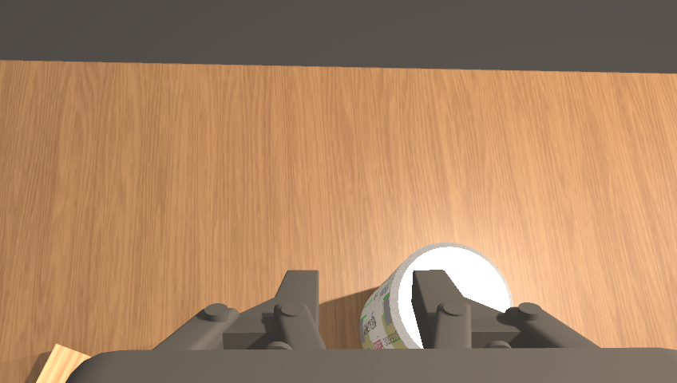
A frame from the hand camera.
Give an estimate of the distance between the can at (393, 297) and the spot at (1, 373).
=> approximately 26.6 cm
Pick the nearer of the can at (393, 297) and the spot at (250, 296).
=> the can at (393, 297)
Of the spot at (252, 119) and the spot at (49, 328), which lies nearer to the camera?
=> the spot at (49, 328)
